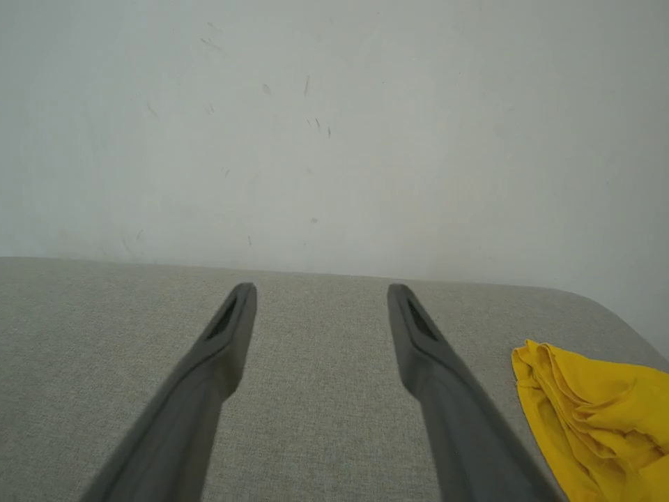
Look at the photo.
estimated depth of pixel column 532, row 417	27.8 centimeters
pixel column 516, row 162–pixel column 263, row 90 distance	41.0 centimeters
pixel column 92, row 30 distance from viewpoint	51.9 centimeters
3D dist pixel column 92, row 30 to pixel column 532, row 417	76.9 centimeters
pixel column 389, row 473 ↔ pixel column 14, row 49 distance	82.6 centimeters
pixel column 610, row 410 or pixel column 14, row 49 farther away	pixel column 14, row 49
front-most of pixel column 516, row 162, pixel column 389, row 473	pixel column 389, row 473
